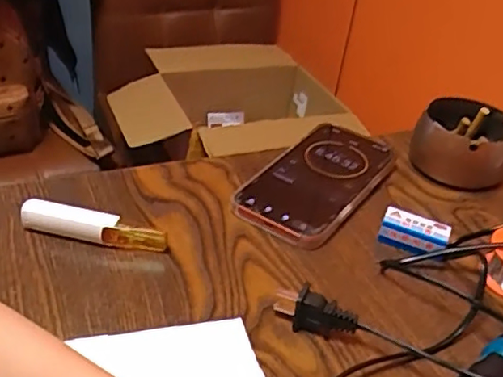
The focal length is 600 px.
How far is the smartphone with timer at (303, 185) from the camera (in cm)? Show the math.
Endpoints: (265, 231), (362, 134)
True size ≈ 11.6 cm
Size in the image = √((362 − 265)² + (231 − 134)²) = 137 px
Distance from the camera = focal length × true size ÷ size in the image = 600 × 11.6 ÷ 137 = 50.8 cm
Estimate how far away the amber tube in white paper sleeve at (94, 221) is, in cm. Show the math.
Endpoints: (20, 211), (166, 242)
True size ≈ 10.7 cm
Size in the image = √((166 − 20)² + (242 − 211)²) = 149 px
Distance from the camera = focal length × true size ÷ size in the image = 600 × 10.7 ÷ 149 = 43.1 cm
